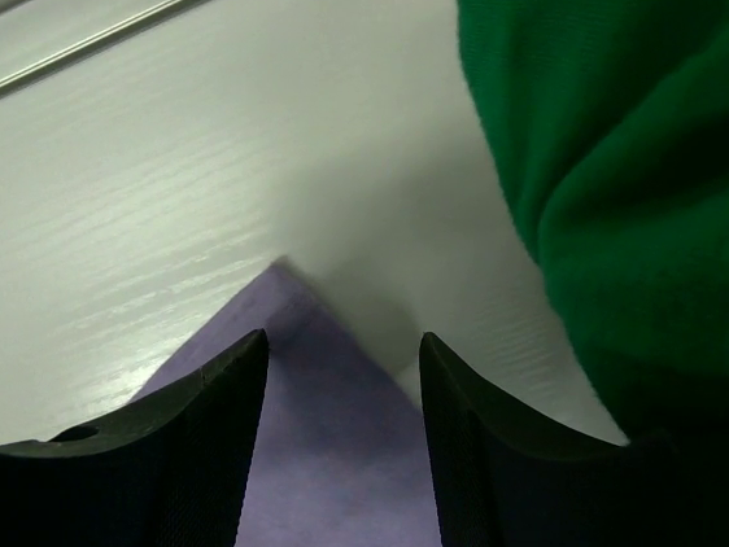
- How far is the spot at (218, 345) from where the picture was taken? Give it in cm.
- ~15.6 cm.
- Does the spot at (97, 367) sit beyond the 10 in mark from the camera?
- No.
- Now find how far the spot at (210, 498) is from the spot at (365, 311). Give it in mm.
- ~72 mm.
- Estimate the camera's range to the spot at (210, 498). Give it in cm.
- ~9.6 cm.
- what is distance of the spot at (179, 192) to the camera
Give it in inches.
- ~6.0 in.
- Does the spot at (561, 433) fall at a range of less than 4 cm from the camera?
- No.
